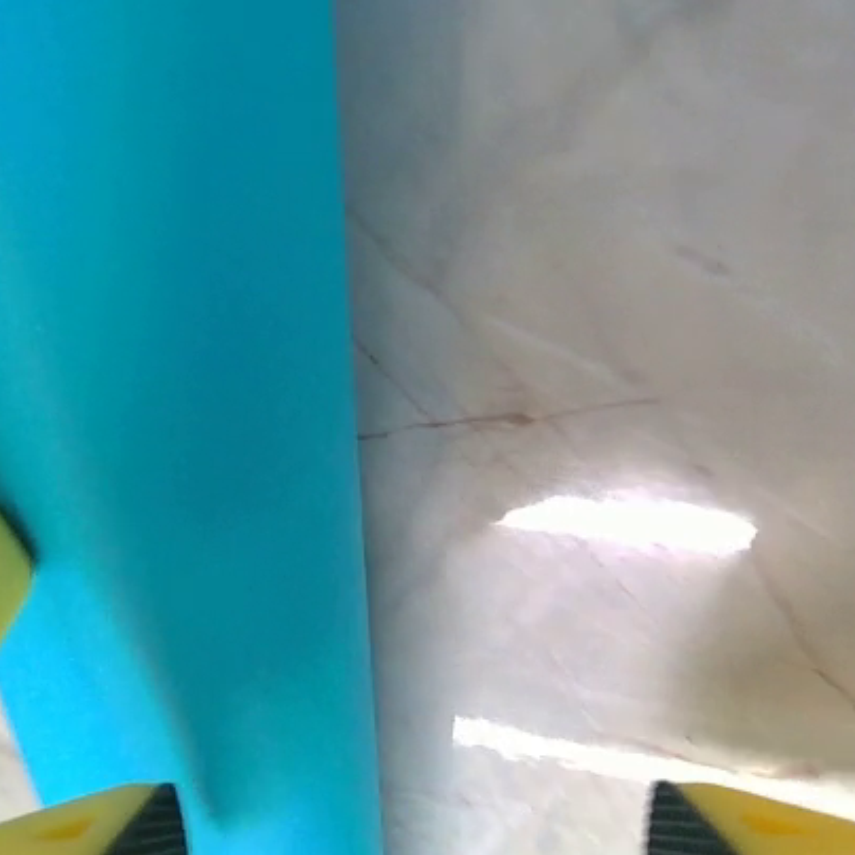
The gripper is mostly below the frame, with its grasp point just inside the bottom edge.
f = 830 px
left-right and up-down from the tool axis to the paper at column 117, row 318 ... left by 34mm, up by 51mm
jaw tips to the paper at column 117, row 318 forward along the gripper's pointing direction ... 25mm
